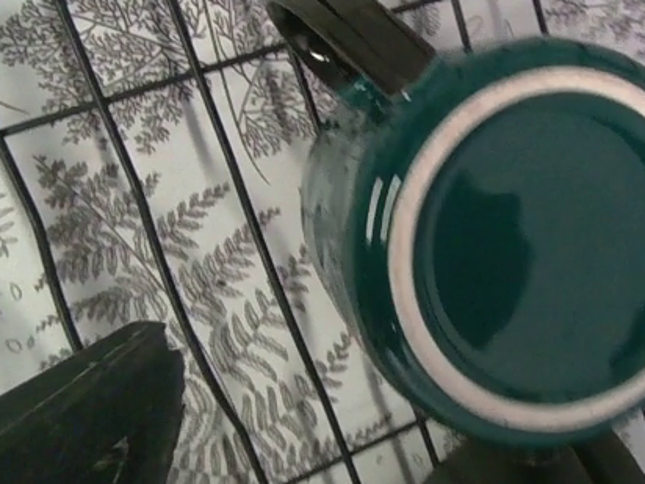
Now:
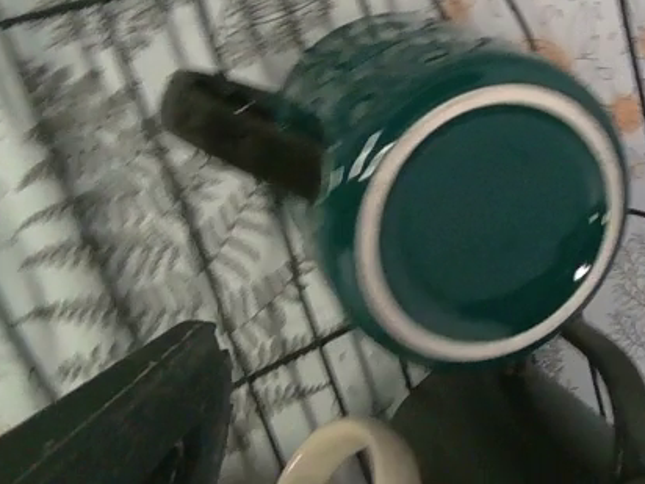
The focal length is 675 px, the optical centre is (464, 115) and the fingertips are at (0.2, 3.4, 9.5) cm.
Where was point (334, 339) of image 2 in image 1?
[372, 446]
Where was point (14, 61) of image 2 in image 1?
[29, 158]
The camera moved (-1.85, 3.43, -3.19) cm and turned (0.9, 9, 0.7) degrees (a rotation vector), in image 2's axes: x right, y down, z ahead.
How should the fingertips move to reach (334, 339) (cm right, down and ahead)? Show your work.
Match in image 1: (372, 446)
Lens distortion: small
Without the rotation = (372, 446) rotated by (-0.9, -9, -0.7) degrees = (264, 473)
Shift in y = 473 - 339 = 134 px
Pixels from centre = 473 - 115 = 358 px
Depth = (focal length · move down - pixels from centre · move ahead) / shift = (675 · 3.43 - 358 · (-3.19)) / 134 = (2315.25 - (-1142.02)) / 134 = 3457.27 / 134 = 25.8 cm
Right of the camera = (x - centre x) · depth / focal length = (334 - 464) · 25.8 / 675 = -5.0 cm
Down from the camera = (y - centre y) · depth / focal length = (339 - 115) · 25.8 / 675 = 8.6 cm
From the fingertips = (right, down, depth) - fingertips = (-5.0, 8.6, 25.8) - (0.2, 3.4, 9.5) = (-5.2, 5.2, 16.3) cm
Would closing now pinch that exact spot? no
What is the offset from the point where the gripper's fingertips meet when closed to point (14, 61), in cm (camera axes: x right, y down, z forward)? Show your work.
Match in image 1: (29, 158)
Lens distortion: small
Without the rotation = (29, 158) rotated by (-0.9, -9, -0.7) degrees = (-140, 182)
Shift in x = -140 - 14 = -154 px
Pixels from centre = -140 - 464 = -604 px
Depth = (focal length · move right - pixels from centre · move ahead) / shift = (675 · (-1.85) - (-604) · (-3.19)) / (-154) = (-1248.75 - 1926.76) / (-154) = -3175.51 / (-154) = 20.6 cm
Right of the camera ≈ -13.9 cm
Down from the camera ≈ -1.7 cm
From the fingertips = (right, down, depth) - fingertips = (-13.9, -1.7, 20.6) - (0.2, 3.4, 9.5) = (-14.1, -5.1, 11.1) cm
Would closing now pinch that exact spot? no
